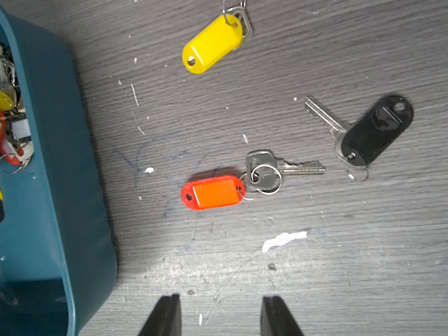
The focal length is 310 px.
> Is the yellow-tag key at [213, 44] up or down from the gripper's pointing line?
up
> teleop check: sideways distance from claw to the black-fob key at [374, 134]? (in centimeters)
right 8.9 centimeters
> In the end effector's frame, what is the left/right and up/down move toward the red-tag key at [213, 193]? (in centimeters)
left 1.5 centimeters / down 5.2 centimeters
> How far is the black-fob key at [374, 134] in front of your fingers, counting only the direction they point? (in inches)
about 4.4 inches
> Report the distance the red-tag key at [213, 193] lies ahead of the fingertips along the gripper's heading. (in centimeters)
about 12.3 centimeters
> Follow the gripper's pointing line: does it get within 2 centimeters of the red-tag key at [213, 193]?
no
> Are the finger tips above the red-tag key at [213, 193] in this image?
no
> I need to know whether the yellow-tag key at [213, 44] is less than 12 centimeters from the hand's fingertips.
no
